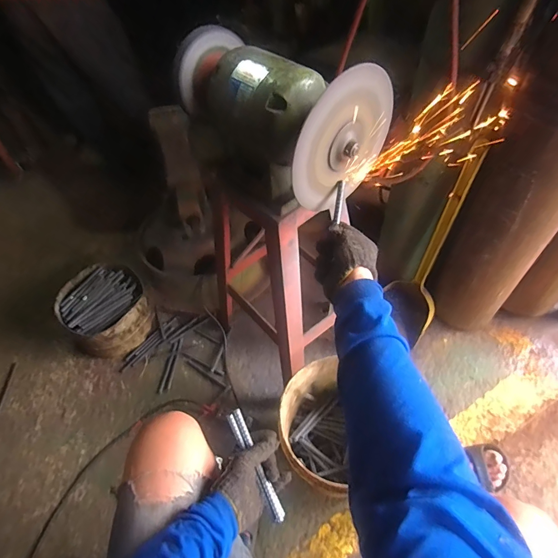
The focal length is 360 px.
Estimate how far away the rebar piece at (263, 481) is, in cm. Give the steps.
Opposite edges: (232, 411), (280, 522)
Real size: about 20.2 cm
Apparent size = sqrt((280 - 232)^2 + (522 - 411)^2) = 121 px
Distance from the camera = focal length * real size / apparent size = 360 * 20.2 / 121 = 60.1 cm
